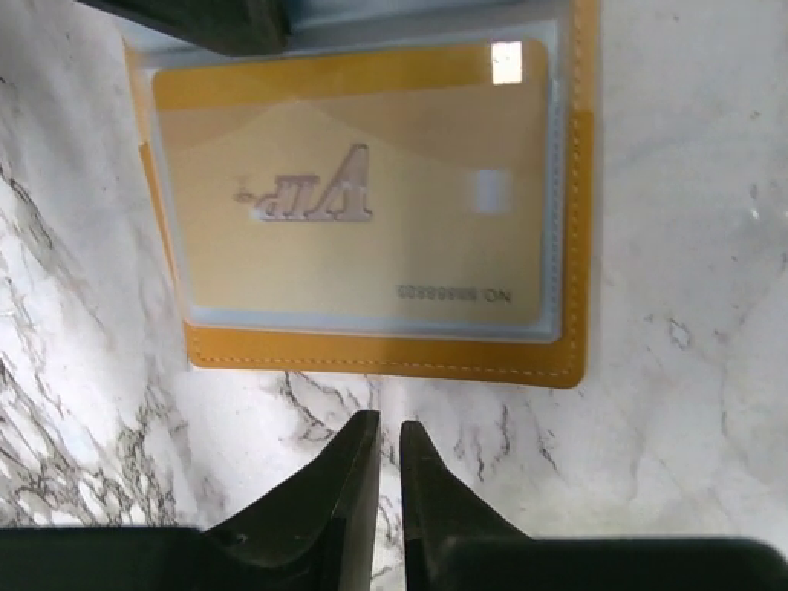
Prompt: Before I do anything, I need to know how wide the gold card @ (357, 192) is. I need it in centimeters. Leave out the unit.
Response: 5.9

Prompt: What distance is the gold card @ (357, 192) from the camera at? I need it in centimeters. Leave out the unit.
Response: 12.8

